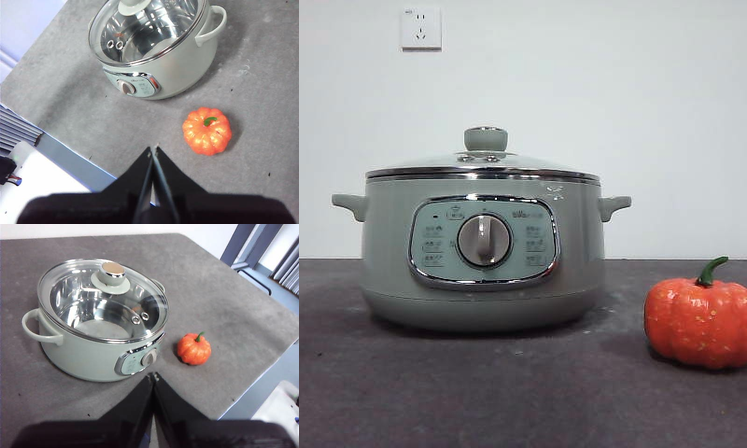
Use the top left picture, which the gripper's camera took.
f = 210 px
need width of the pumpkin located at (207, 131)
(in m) Around 0.076 meters.
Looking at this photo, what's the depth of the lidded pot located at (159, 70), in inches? Around 14.2 inches.
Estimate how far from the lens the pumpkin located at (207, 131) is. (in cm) Around 34.0 centimeters.
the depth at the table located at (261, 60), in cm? Around 41.6 centimeters.
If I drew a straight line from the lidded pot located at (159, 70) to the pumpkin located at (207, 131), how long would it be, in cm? Around 13.0 centimeters.
